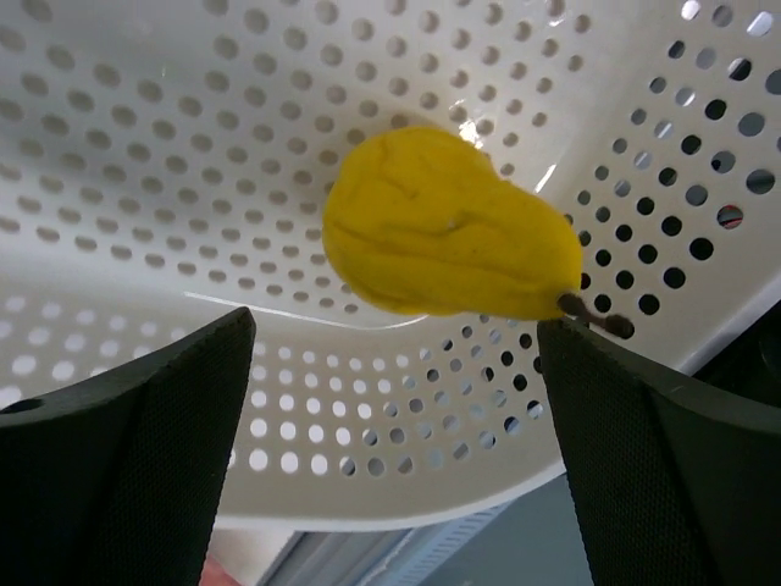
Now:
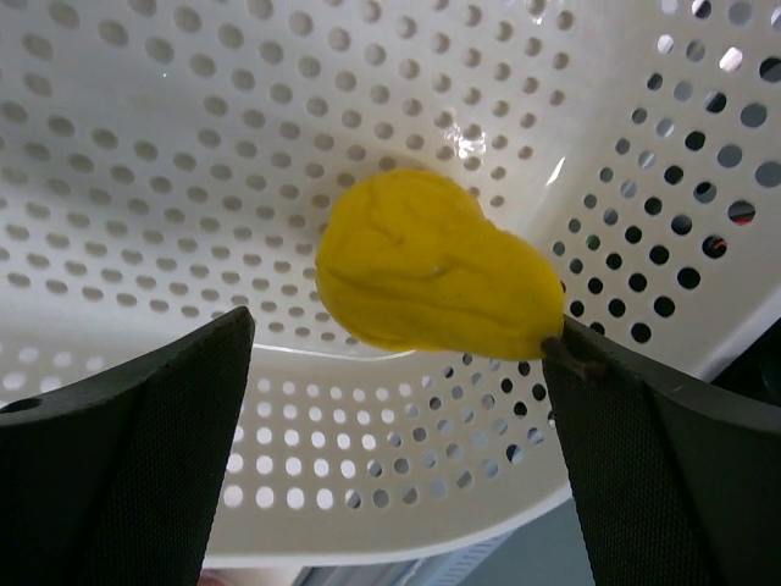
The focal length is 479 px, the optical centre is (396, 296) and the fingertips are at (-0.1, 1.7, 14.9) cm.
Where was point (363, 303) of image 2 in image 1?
[371, 258]
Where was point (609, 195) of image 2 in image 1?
[622, 167]
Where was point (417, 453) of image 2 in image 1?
[414, 424]
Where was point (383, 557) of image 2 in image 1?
[378, 525]
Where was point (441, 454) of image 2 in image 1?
[437, 425]
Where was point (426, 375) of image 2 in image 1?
[424, 347]
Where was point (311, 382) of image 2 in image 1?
[309, 349]
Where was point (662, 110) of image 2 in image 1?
[682, 79]
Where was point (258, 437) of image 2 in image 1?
[252, 400]
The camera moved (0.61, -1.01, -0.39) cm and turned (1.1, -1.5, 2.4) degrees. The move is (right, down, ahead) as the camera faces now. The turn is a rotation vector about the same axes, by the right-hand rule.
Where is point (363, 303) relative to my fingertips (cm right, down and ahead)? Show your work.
Match in image 1: (371, 258)
Lens distortion: small
Without the rotation = (371, 258) rotated by (-1.1, 1.5, -2.4) degrees = (382, 268)
Disparity in y = 268 − 303 = -35 px
Pixels from centre = 268 − 296 = -28 px
Depth = (focal length × move down − pixels from centre × move ahead) ÷ disparity = (479 × (-1.01) − (-28) × (-0.39)) ÷ (-35) = (-483.79 − 10.92) ÷ (-35) = -494.71 ÷ (-35) = 14.1 cm
Right of the camera = (x − centre x) × depth ÷ focal length = (363 − 396) × 14.1 ÷ 479 = -1.0 cm
Down from the camera = (y − centre y) × depth ÷ focal length = (303 − 296) × 14.1 ÷ 479 = 0.2 cm
Offset = (right, down, depth) − fingertips = (-1.0, 0.2, 14.1) − (-0.1, 1.7, 14.9) = (-0.9, -1.5, -0.8) cm
Between the fingers? maybe
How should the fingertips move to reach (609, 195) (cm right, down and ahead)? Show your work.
Match in image 1: (622, 167)
Lens distortion: small
Without the rotation = (622, 167) rotated by (-1.1, 1.5, -2.4) degrees = (631, 166)
Disparity in y = 166 − 195 = -29 px
Pixels from centre = 166 − 296 = -130 px
Depth = (focal length × move down − pixels from centre × move ahead) ÷ disparity = (479 × (-1.01) − (-130) × (-0.39)) ÷ (-29) = (-483.79 − 50.7) ÷ (-29) = -534.49 ÷ (-29) = 18.4 cm
Right of the camera = (x − centre x) × depth ÷ focal length = (609 − 396) × 18.4 ÷ 479 = 8.2 cm
Down from the camera = (y − centre y) × depth ÷ focal length = (195 − 296) × 18.4 ÷ 479 = -3.9 cm
Offset = (right, down, depth) − fingertips = (8.2, -3.9, 18.4) − (-0.1, 1.7, 14.9) = (8.3, -5.6, 3.5) cm
Between the fingers? no
